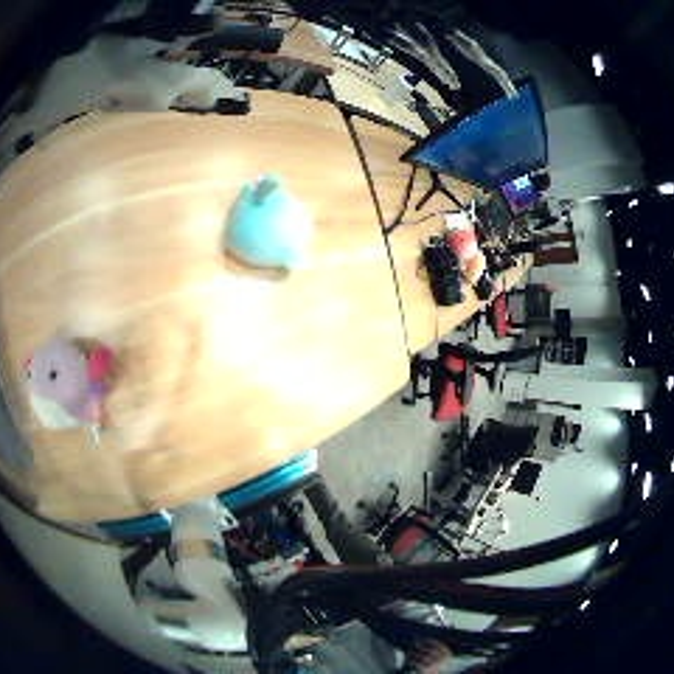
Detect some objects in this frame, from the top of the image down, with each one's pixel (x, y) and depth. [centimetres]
black electronic device: [495, 217]; 90.1 cm
light blue plush toy: [268, 226]; 23.8 cm
black electronic device: [445, 276]; 57.7 cm
black electronic device: [484, 287]; 76.9 cm
red office chair: [450, 372]; 96.2 cm

